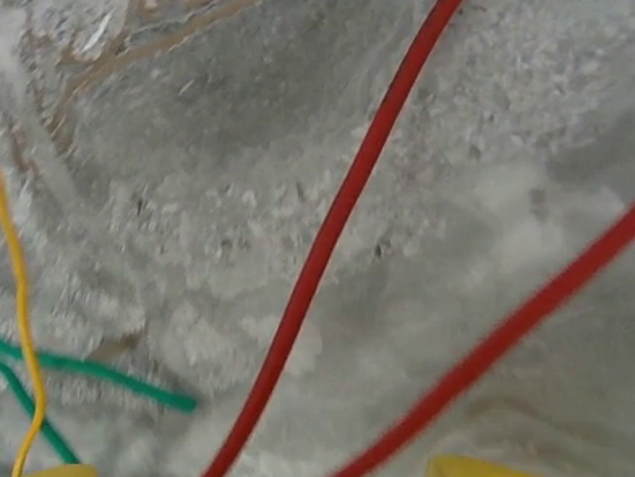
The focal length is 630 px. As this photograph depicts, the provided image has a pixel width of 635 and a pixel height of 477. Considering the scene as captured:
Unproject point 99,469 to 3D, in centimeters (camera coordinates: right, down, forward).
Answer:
(-5.0, 5.3, 14.0)

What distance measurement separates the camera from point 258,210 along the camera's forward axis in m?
0.120

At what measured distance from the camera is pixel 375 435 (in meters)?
0.114

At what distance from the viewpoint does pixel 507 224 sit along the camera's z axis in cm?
10.3

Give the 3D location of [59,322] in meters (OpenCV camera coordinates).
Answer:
(-0.060, 0.019, 0.142)

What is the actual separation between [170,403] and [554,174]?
84 millimetres

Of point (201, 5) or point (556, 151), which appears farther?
point (201, 5)

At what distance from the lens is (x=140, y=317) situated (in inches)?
5.22

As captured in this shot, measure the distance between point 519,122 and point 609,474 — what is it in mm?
56

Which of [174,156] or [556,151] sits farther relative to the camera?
[174,156]

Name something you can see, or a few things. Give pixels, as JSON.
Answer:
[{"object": "red wire", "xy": [337, 219]}]

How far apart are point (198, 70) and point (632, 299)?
0.279 feet

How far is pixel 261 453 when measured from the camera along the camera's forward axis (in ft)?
0.404

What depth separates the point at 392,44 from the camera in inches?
4.26

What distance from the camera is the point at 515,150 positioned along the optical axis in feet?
0.334

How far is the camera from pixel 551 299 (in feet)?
0.332

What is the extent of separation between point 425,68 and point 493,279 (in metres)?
0.036
